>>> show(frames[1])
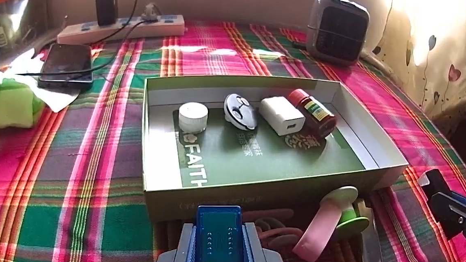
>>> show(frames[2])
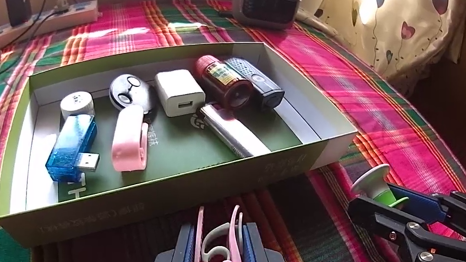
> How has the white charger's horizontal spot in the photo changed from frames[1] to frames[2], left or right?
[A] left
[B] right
[A] left
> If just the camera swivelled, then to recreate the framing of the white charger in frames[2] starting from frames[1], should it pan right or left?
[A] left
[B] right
[B] right
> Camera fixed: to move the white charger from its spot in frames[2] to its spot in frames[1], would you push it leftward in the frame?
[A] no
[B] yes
[A] no
